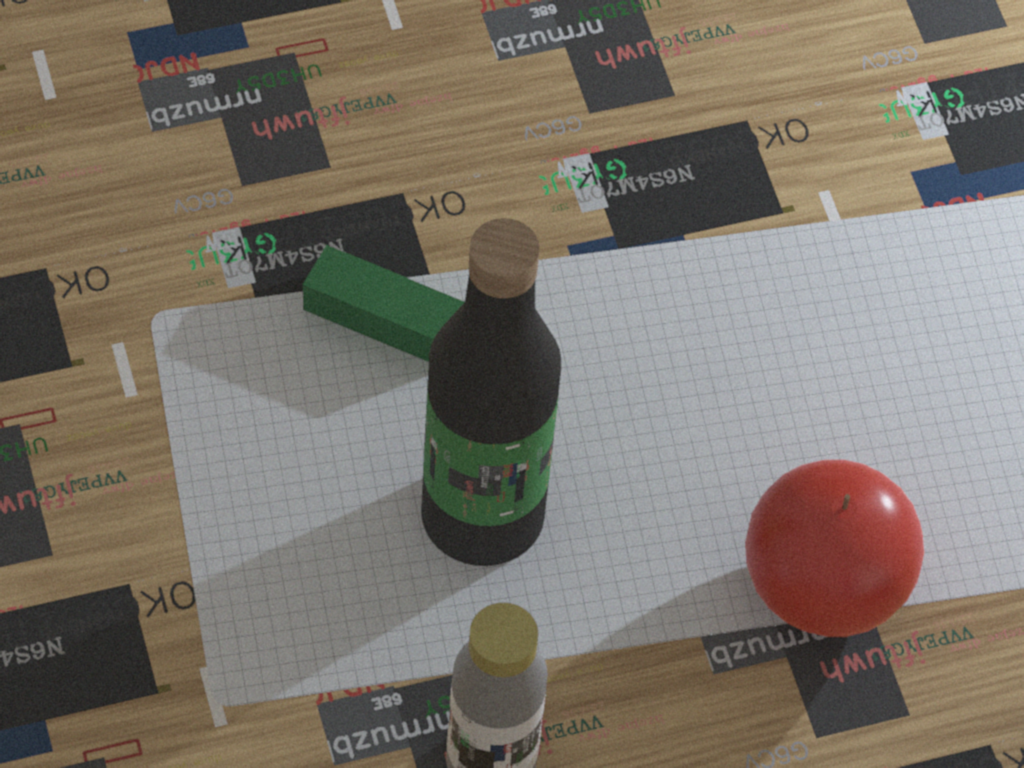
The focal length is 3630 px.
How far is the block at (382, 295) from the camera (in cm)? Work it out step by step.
Physical size ≈ 3.4 cm
Endpoints: (366, 335), (392, 272)
Size in the image = √((392 − 366)² + (335 − 272)²) = 68 px
Distance = focal length × physical size / size in the image = 3630 × 3.4 / 68 = 181.5 cm
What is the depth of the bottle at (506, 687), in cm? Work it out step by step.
Physical size ≈ 4.1 cm
Endpoints: (452, 683), (545, 690)
Size in the image = √((545 − 452)² + (690 − 683)²) = 93 px
Distance = focal length × physical size / size in the image = 3630 × 4.1 / 93 = 160.0 cm
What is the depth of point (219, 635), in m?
1.710
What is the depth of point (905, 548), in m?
1.678
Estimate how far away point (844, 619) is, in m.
1.679
